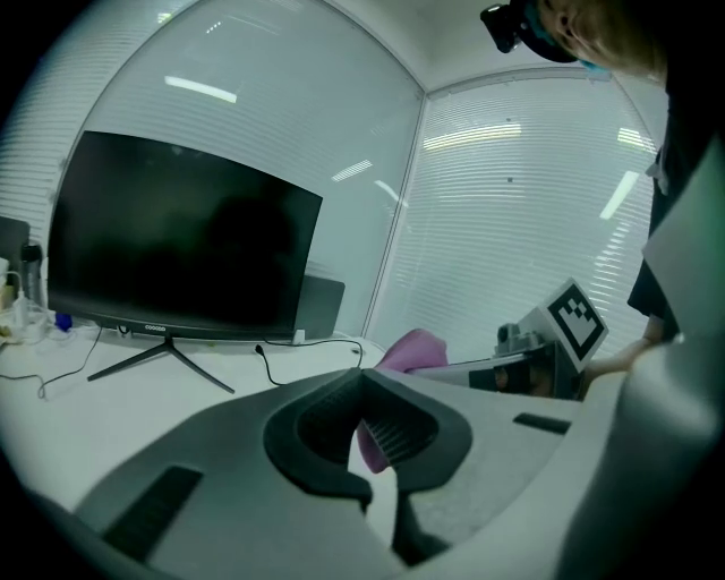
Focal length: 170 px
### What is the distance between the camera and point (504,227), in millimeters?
503 millimeters

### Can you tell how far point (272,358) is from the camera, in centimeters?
44.5 centimeters

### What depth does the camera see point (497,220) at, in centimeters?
51.9 centimeters

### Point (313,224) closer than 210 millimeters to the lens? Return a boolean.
false

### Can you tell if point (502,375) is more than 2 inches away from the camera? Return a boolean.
true

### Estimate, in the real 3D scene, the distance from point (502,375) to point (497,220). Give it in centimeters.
66.4 centimeters

